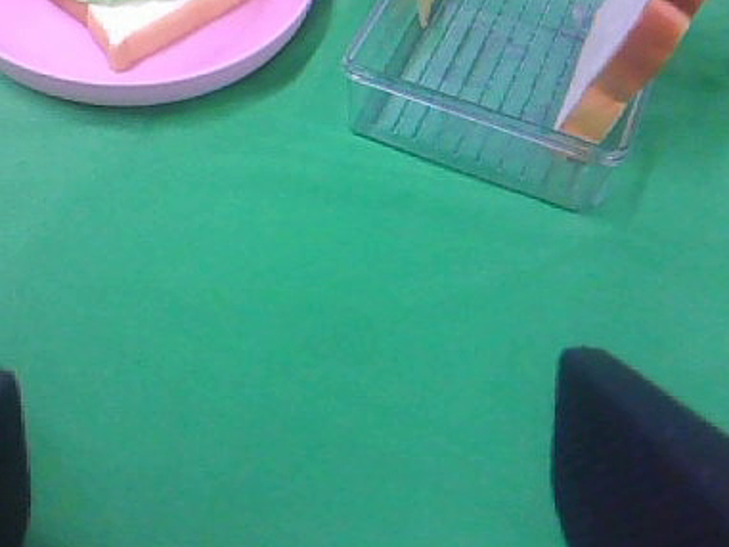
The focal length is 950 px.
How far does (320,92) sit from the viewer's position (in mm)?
477

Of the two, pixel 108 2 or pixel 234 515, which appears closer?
pixel 234 515

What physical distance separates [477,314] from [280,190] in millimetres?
105

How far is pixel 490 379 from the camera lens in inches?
15.58

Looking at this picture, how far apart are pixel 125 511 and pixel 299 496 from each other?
6.3cm

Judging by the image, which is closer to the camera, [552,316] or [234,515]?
[234,515]

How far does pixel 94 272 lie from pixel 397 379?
13.5 cm

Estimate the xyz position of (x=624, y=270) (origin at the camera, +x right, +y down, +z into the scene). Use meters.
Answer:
(0.113, -0.002, 0.434)

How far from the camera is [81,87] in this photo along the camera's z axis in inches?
17.00

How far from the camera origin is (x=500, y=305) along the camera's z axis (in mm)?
417

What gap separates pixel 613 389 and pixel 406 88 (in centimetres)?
33.6

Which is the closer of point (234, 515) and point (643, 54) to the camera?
point (234, 515)

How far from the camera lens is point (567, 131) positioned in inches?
17.80

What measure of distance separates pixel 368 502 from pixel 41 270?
0.167 metres

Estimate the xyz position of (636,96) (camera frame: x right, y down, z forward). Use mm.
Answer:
(121, -80, 437)

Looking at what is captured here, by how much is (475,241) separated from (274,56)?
0.148 meters

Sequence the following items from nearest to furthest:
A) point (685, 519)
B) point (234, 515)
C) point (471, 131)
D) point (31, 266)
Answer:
point (685, 519)
point (234, 515)
point (31, 266)
point (471, 131)

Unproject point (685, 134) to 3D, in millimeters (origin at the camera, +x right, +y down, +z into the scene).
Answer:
(157, -69, 485)

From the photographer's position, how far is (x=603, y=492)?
111 millimetres

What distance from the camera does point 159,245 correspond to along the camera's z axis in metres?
0.414

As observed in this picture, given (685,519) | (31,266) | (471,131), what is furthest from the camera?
(471,131)

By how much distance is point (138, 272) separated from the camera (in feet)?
1.331

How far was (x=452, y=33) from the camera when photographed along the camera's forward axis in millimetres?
513
